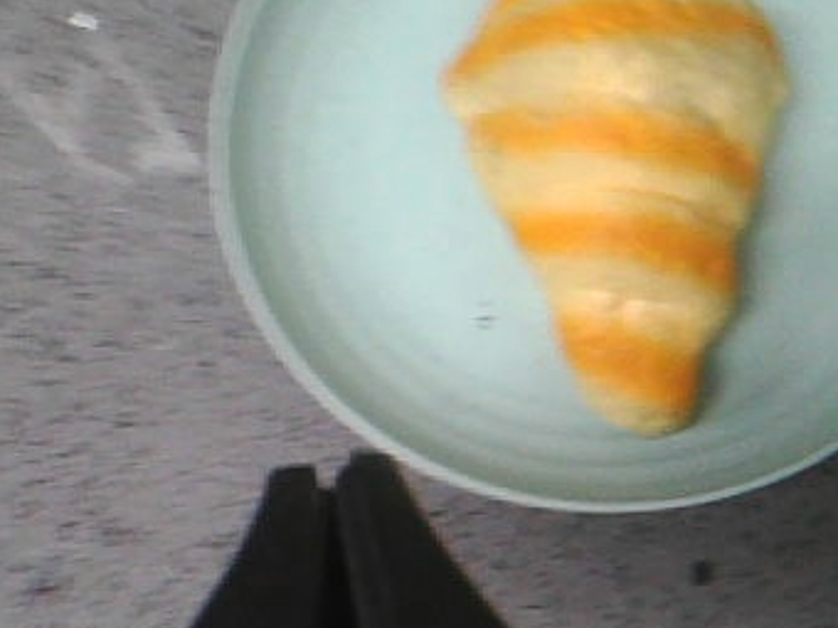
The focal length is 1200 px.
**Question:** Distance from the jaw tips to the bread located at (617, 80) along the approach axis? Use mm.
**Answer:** 185

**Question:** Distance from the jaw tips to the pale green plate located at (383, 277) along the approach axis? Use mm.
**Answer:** 208

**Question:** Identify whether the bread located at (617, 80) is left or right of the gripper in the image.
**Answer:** right

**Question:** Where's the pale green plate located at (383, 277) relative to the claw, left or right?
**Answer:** right

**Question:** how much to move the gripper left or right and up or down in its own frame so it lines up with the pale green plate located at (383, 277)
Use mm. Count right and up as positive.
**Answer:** [14, -59]

